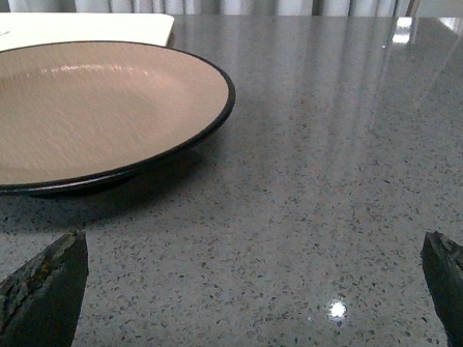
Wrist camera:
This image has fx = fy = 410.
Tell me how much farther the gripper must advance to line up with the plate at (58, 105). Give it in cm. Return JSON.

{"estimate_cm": 22.0}

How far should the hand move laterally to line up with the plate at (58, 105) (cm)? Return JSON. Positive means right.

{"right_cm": -12.9}

